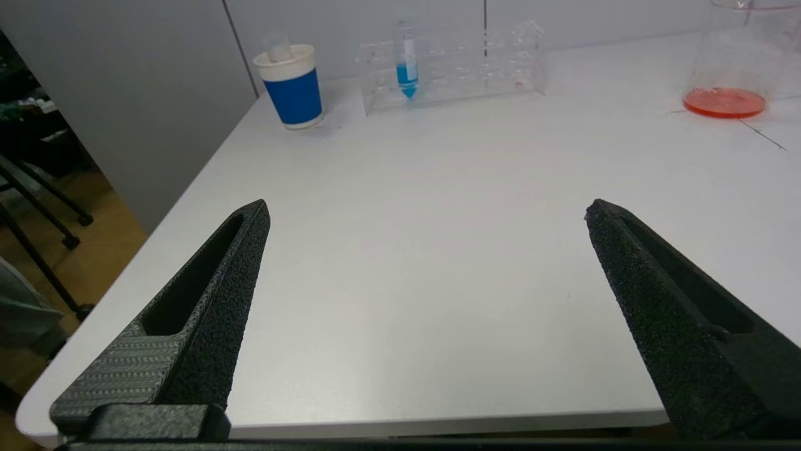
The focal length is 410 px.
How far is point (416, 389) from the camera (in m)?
0.232
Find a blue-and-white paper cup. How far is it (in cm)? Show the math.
Position in the image: (288, 76)
Opposite edges: (285, 60), (303, 127)
Size in the image = √((303 − 285)² + (127 − 60)²) = 69 px
Real size ≈ 9.0 cm
Distance from the camera = focal length × real size / size in the image = 410 × 9.0 / 69 = 53.5 cm
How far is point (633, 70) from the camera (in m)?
0.542
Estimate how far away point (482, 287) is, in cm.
28.4
